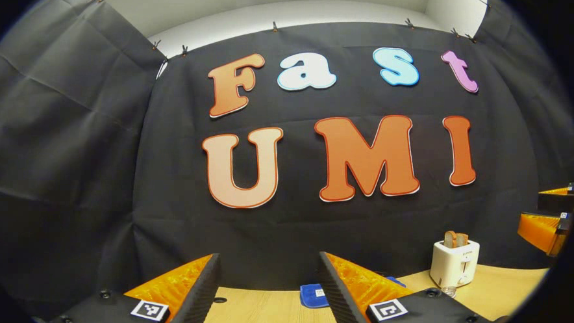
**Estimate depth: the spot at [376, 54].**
I'd estimate 81.1 cm.

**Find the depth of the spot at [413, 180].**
Depth: 62.6 cm.

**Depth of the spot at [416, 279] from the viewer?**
That's 55.2 cm.

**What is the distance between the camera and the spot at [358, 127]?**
Its depth is about 73.5 cm.

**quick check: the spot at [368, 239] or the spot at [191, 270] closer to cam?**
The spot at [191, 270], by the look of it.

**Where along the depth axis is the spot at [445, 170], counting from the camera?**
Roughly 58.1 cm from the viewpoint.

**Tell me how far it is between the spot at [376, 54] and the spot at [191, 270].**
Somewhere around 108.9 cm.

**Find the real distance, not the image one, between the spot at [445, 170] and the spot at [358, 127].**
It's about 38.0 cm.

